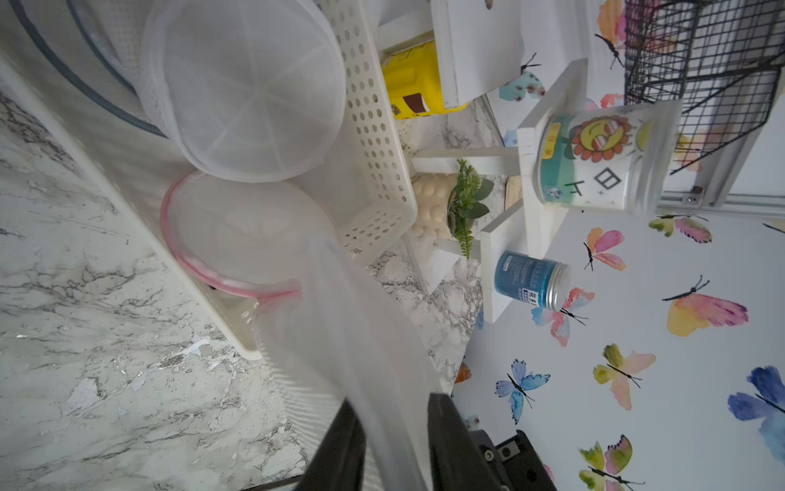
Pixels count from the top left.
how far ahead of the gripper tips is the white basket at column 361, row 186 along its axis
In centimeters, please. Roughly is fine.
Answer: The white basket at column 361, row 186 is 32 centimeters ahead.
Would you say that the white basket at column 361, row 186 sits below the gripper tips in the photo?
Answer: No.
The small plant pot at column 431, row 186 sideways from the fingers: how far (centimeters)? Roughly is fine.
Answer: Just about 5 centimeters to the right.
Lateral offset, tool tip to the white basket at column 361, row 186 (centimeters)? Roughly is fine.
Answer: Approximately 5 centimeters to the left.
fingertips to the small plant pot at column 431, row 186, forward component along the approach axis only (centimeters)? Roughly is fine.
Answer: That'd be 35 centimeters.
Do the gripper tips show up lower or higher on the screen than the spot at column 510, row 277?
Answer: The gripper tips are lower in the image.
